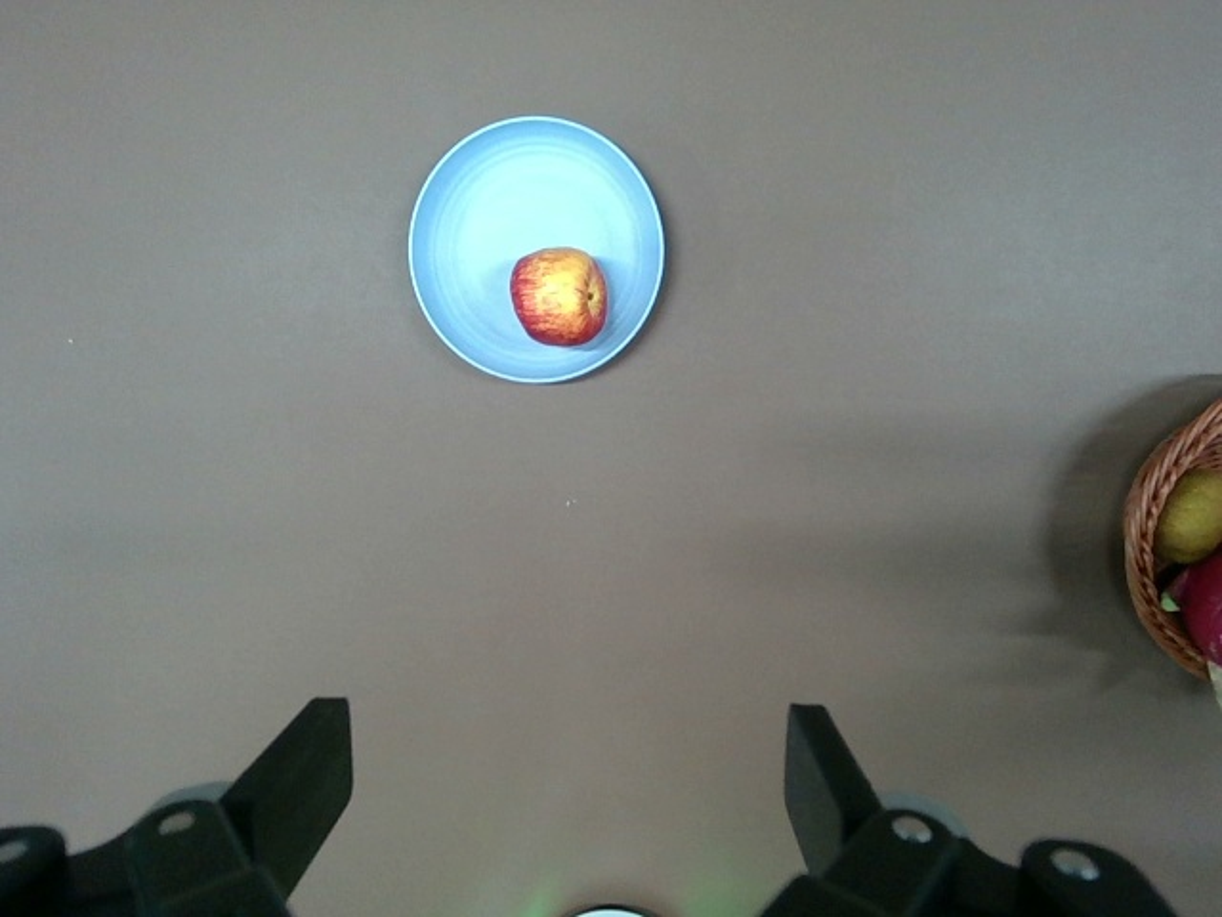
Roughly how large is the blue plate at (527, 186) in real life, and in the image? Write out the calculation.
Physical size ≈ 20.1 cm
Opposite edges: (536, 117), (536, 383)
Apparent size = 383 - 117 = 266 px
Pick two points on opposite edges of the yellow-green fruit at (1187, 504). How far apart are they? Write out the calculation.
Physical size ≈ 6.6 cm
Opposite edges: (1187, 472), (1187, 562)
Apparent size = 562 - 472 = 90 px
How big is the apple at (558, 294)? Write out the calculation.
Physical size ≈ 7.0 cm
Opposite edges: (558, 247), (558, 344)
Apparent size = 344 - 247 = 97 px
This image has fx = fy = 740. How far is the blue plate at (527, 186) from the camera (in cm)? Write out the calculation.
Depth = focal length * physical size / apparent size = 740 * 20.1 / 266 = 55.9 cm
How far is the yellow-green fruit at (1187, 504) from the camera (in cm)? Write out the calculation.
Depth = focal length * physical size / apparent size = 740 * 6.6 / 90 = 54.3 cm
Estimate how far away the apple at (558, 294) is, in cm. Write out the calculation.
Depth = focal length * physical size / apparent size = 740 * 7.0 / 97 = 53.4 cm
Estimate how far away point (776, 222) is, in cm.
57.6
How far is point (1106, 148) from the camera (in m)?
0.55
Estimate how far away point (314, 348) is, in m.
0.62
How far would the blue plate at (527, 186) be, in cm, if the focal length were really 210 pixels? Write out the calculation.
Depth = focal length * physical size / apparent size = 210 * 20.1 / 266 = 15.9 cm
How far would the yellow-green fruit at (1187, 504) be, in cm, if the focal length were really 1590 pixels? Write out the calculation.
Depth = focal length * physical size / apparent size = 1590 * 6.6 / 90 = 116.6 cm
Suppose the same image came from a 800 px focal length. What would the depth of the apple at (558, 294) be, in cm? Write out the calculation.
Depth = focal length * physical size / apparent size = 800 * 7.0 / 97 = 57.7 cm
